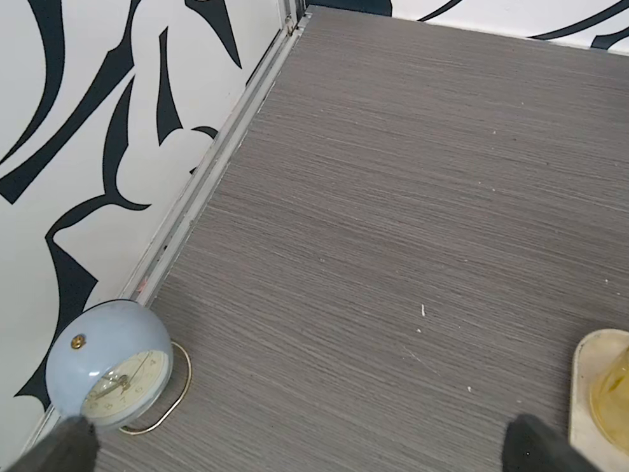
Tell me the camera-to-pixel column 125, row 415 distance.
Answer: 32.1 cm
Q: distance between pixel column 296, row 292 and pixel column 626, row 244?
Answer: 29.9 cm
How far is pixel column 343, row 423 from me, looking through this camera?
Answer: 34.8 cm
